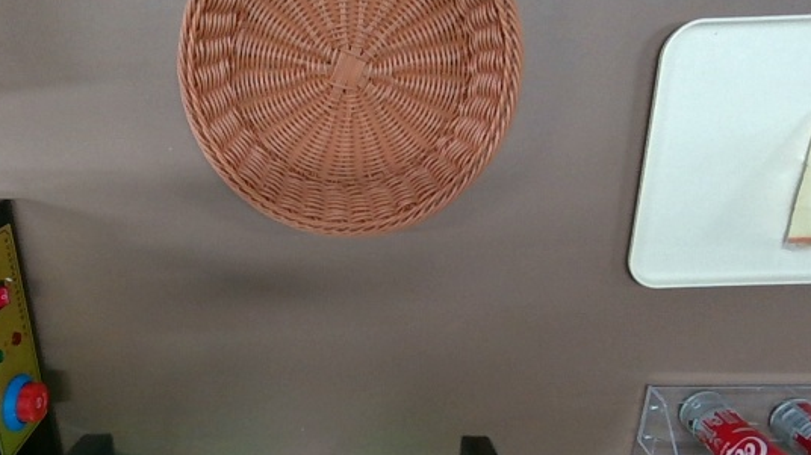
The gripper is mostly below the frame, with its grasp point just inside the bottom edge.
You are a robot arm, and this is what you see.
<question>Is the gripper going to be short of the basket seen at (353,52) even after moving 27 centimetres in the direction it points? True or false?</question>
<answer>True.</answer>
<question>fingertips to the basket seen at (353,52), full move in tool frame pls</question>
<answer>Shift 3.1 centimetres right, 17.5 centimetres up and 40.6 centimetres forward.</answer>
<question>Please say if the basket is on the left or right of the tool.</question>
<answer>Should be right.</answer>
